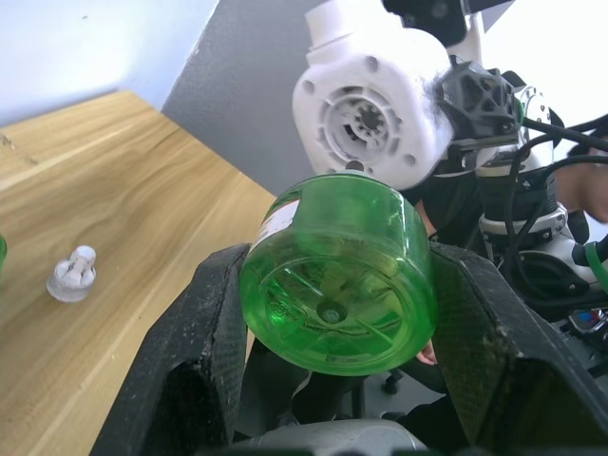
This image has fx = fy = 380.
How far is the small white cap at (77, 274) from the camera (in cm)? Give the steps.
Physical size ≈ 2.7 cm
Endpoints: (56, 265), (93, 282)
Size in the image = √((93 − 56)² + (282 − 265)²) = 41 px
Depth = focal length × physical size / size in the image = 380 × 2.7 / 41 = 25.0 cm
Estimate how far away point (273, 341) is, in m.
0.09
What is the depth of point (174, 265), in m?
0.34
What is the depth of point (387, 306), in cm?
7.9
